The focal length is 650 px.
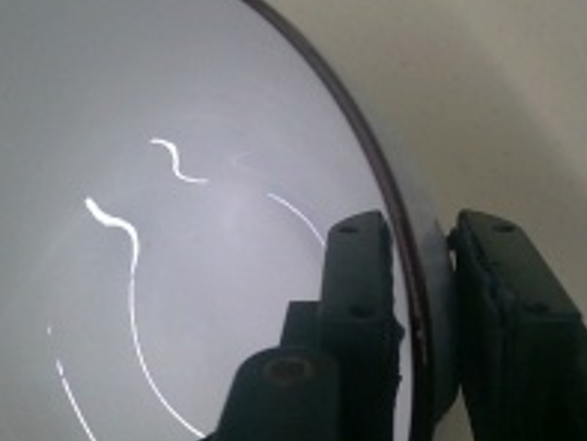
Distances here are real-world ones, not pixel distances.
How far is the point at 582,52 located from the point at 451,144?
1.36 inches

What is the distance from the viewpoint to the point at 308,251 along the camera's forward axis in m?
0.131

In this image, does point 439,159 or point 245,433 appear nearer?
point 245,433

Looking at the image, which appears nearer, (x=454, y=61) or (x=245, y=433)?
(x=245, y=433)

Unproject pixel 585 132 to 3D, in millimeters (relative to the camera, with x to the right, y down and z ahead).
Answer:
(63, -19, 134)

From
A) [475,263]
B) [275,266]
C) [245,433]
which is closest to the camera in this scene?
[245,433]

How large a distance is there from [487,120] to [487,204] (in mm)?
19

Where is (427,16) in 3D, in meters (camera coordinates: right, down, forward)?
(0.031, -0.047, 0.146)

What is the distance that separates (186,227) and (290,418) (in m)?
0.082

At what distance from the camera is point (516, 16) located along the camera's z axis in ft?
0.458

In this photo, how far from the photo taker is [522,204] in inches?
5.41

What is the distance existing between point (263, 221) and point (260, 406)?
0.237ft

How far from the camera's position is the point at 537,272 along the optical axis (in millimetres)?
81

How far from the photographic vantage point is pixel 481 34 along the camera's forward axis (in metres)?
0.142

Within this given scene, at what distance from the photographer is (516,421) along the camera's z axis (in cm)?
7.1

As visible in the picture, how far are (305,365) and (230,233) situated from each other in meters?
0.070

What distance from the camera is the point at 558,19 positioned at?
0.448 ft

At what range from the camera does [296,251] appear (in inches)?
5.19

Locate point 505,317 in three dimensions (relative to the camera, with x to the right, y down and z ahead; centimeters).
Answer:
(2.5, 1.1, 7.4)

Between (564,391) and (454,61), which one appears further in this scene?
(454,61)

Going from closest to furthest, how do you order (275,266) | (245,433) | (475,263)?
(245,433), (475,263), (275,266)

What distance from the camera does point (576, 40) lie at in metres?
0.135
